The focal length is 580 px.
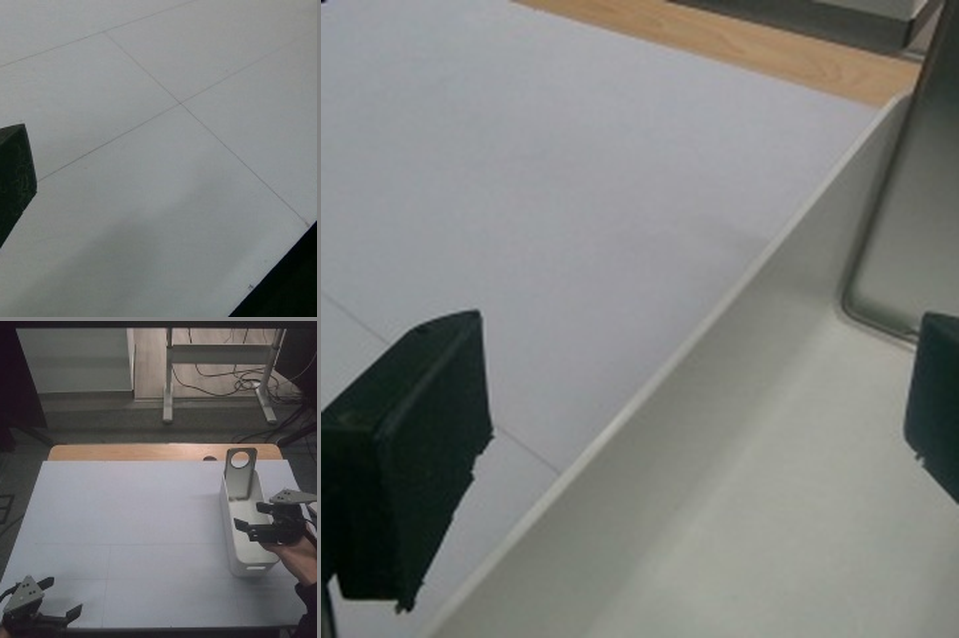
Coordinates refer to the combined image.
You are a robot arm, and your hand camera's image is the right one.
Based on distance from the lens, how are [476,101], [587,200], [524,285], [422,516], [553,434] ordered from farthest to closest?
[476,101] → [587,200] → [524,285] → [553,434] → [422,516]

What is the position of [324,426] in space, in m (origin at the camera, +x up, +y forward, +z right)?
(-0.012, 0.066, -0.036)

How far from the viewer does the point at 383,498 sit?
0.07m

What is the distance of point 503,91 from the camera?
16.56 inches

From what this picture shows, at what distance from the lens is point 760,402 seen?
0.24 metres

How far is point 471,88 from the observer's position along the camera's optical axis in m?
0.43

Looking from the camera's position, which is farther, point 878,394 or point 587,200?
point 587,200

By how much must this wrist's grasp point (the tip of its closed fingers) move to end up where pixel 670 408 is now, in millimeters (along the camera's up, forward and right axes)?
(-19, 52, -1)

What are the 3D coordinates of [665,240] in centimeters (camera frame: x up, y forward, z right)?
(4.3, 31.5, 1.4)

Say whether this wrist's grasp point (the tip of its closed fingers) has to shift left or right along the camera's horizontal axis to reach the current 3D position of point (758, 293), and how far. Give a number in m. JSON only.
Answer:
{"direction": "right", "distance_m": 0.027}

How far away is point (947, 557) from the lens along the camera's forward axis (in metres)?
0.20

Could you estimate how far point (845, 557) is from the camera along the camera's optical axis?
206 mm

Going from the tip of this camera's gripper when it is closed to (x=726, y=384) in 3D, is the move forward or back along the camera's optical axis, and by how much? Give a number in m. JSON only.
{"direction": "forward", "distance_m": 0.084}

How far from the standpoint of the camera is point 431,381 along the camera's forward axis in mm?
78

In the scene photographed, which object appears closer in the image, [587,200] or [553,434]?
[553,434]

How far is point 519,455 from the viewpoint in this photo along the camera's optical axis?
244mm

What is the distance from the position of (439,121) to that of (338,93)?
0.10 meters

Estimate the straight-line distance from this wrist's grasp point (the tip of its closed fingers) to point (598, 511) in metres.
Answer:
0.07

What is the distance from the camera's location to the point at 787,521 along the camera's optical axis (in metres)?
0.21

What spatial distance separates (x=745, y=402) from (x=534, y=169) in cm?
21.4

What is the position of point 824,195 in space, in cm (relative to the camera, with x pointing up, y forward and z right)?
(4.1, 19.0, 6.1)

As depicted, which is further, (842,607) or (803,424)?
(803,424)

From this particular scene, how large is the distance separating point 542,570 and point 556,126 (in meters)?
0.31

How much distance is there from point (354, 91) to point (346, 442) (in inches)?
17.94

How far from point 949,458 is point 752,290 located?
0.09 metres

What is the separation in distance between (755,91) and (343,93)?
1.009 ft

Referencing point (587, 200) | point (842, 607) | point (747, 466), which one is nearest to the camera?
point (842, 607)
